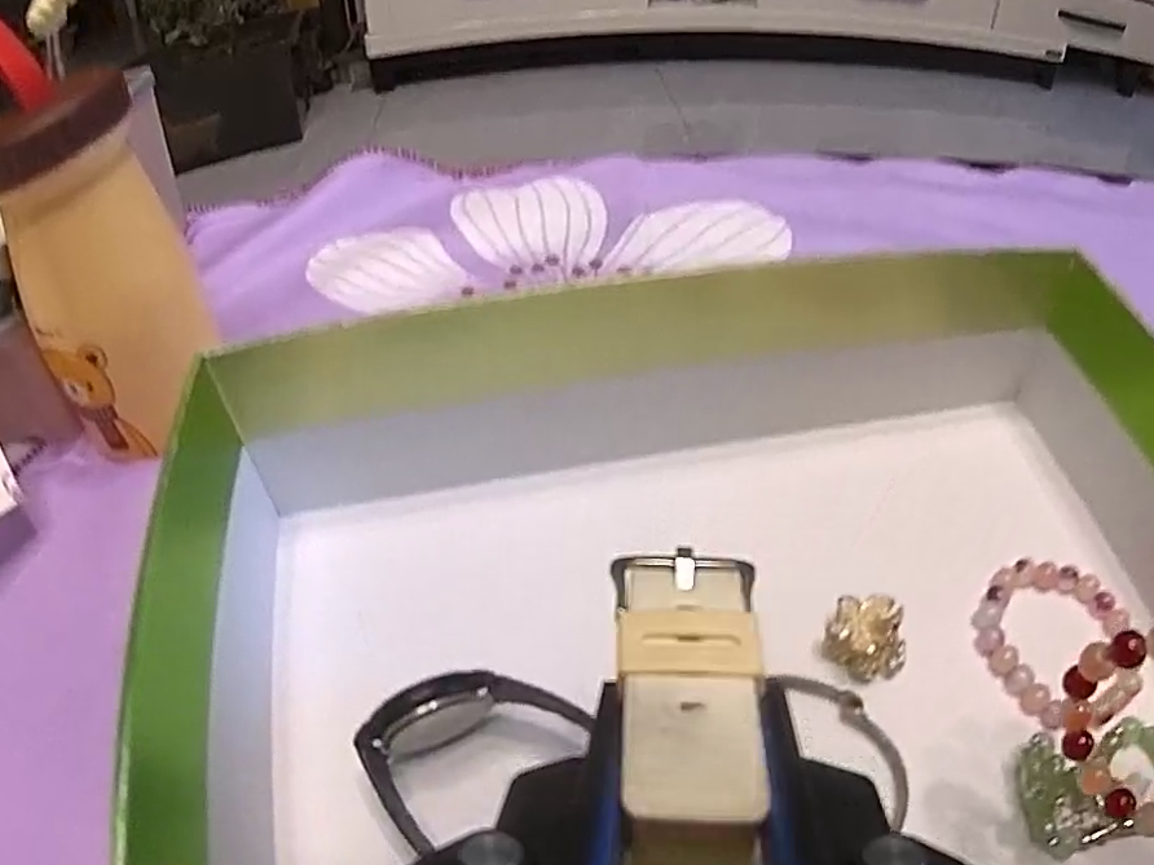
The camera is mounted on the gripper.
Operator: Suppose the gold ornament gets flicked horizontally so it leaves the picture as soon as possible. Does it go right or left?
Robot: Right
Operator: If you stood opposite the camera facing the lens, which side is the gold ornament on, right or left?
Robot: Left
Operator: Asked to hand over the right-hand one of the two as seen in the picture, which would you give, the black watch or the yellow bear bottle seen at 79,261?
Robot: The black watch
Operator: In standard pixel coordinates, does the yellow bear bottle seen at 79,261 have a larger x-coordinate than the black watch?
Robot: No
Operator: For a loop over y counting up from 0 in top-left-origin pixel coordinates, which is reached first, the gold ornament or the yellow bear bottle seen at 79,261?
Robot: The yellow bear bottle
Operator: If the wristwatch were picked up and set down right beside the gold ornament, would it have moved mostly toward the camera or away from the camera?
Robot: Away from the camera
